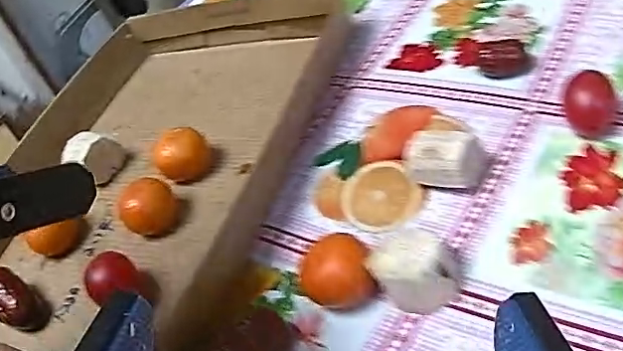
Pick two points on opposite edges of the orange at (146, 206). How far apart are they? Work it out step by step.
Actual span ≈ 3.4 cm
Edges: (126, 186), (170, 229)
Span in the image = √((170 − 126)² + (229 − 186)²) = 62 px
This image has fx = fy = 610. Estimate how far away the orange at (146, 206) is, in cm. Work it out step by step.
Distance from the camera = focal length × actual span ÷ span in the image = 610 × 3.4 ÷ 62 = 33.5 cm
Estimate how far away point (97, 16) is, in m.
2.379
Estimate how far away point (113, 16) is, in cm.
216.4
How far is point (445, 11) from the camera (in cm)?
41.5
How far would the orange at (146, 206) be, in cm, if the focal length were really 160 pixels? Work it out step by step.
Distance from the camera = focal length × actual span ÷ span in the image = 160 × 3.4 ÷ 62 = 8.8 cm
